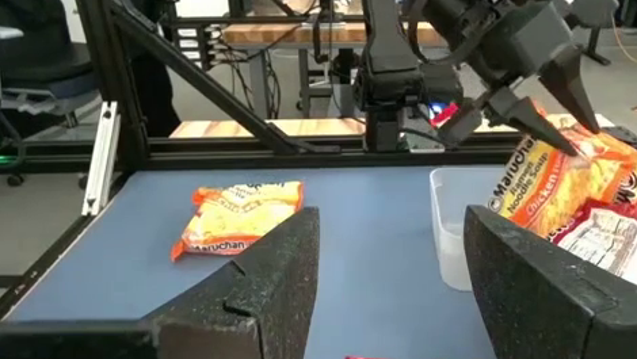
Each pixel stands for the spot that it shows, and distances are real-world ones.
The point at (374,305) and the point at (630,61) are 4.511 meters apart.
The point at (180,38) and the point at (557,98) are 1.527 meters apart.
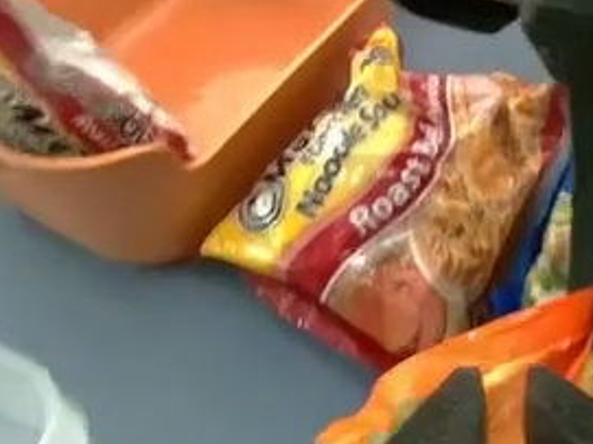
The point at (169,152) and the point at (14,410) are 0.105 meters apart.
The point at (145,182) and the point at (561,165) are 0.150 meters apart.
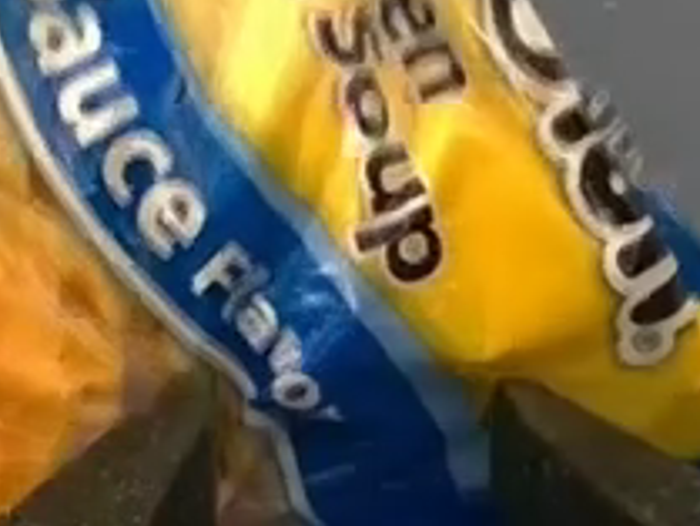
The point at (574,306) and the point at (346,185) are 0.024 meters apart.
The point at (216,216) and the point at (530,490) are 0.036 meters apart.
